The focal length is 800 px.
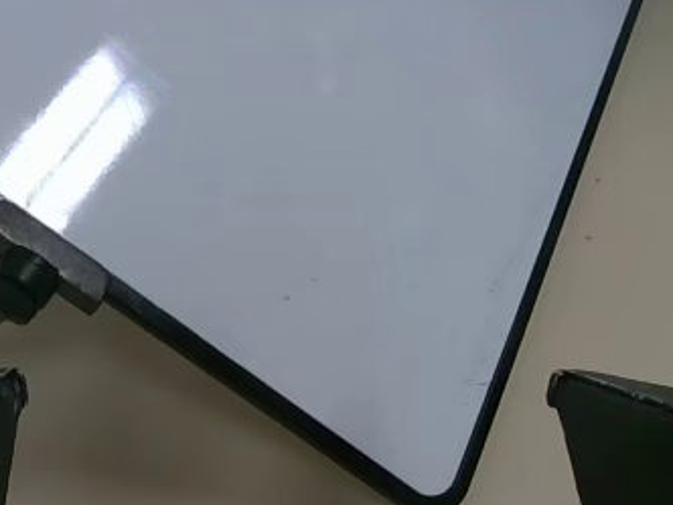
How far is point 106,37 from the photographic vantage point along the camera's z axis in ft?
0.652

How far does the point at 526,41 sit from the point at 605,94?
0.036 metres

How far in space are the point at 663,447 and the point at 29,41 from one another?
0.164 metres

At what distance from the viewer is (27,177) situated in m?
0.175

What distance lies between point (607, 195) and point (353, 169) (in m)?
0.096

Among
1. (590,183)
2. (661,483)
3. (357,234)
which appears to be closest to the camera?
(661,483)

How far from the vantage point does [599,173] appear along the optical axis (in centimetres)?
28.1

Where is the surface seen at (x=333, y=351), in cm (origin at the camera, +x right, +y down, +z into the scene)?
(-0.1, 2.5, 20.1)

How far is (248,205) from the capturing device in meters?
0.204

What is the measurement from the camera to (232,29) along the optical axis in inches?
8.71

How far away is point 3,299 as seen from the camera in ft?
0.531

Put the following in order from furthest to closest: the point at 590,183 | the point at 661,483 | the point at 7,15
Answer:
the point at 590,183, the point at 7,15, the point at 661,483

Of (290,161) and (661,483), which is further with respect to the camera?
(290,161)

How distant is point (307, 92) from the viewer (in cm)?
22.8

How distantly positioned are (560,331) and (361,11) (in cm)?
11.2

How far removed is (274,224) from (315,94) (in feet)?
0.145

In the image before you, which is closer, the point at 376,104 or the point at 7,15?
the point at 7,15

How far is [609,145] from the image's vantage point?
289 millimetres

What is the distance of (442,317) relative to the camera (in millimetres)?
224

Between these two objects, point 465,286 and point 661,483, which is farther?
point 465,286

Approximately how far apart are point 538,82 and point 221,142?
12.5cm

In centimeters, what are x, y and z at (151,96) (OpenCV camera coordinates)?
(-4.7, -3.9, 20.0)

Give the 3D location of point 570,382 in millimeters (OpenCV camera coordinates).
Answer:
(30, 17, 106)
